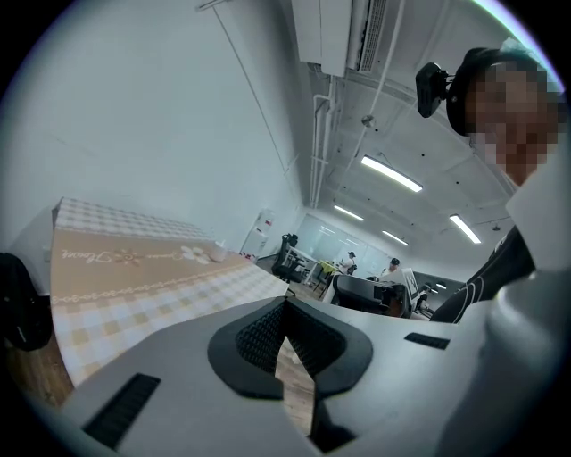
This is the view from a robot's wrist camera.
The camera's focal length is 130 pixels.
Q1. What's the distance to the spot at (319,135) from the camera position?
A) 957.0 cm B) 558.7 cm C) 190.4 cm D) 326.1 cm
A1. C)

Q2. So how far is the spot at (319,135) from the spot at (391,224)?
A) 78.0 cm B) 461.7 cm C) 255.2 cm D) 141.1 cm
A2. B)

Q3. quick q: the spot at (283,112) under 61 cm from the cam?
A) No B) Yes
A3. A)

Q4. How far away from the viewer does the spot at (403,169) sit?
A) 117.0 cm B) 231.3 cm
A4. B)

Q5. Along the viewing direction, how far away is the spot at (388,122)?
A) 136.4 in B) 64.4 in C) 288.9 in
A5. B)

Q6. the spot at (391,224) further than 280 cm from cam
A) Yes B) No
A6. A)

